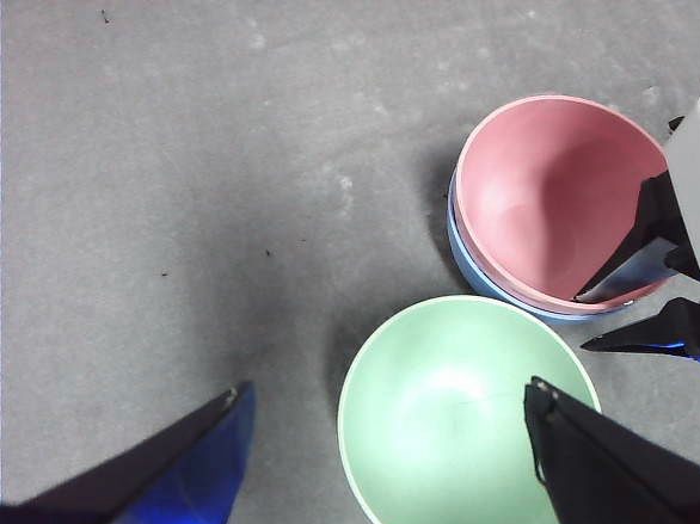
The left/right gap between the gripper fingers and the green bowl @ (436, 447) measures 30 millimetres right.
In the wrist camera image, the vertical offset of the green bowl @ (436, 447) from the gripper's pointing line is 153 millimetres down.
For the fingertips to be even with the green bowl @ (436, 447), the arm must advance 184 millimetres.
